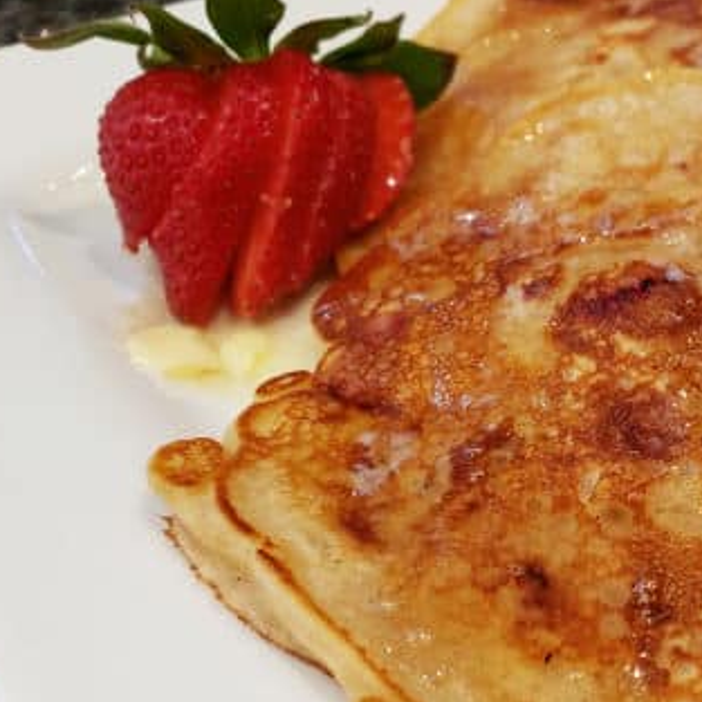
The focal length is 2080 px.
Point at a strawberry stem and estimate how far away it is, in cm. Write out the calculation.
Position in the image: (256, 28)
Edge pixels: (28, 37), (454, 59)
Apparent span = sqrt((454 - 28)**2 + (59 - 37)**2) = 427 px
Real span ~ 5.2 cm
Depth = focal length * real span / apparent span = 2080 * 5.2 / 427 = 25.3 cm
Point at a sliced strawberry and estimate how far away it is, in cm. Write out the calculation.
Position in the image: (288, 189)
Edge pixels: (261, 312), (310, 59)
Apparent span = sqrt((310 - 261)**2 + (312 - 59)**2) = 258 px
Real span ~ 3.1 cm
Depth = focal length * real span / apparent span = 2080 * 3.1 / 258 = 25.0 cm
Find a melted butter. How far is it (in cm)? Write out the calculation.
Position in the image: (225, 348)
Edge pixels: (128, 353), (319, 342)
Apparent span = sqrt((319 - 128)**2 + (353 - 342)**2) = 191 px
Real span ~ 2.3 cm
Depth = focal length * real span / apparent span = 2080 * 2.3 / 191 = 25.0 cm
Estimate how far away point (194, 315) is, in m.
0.253
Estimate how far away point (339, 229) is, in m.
0.259
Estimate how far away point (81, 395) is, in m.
0.236
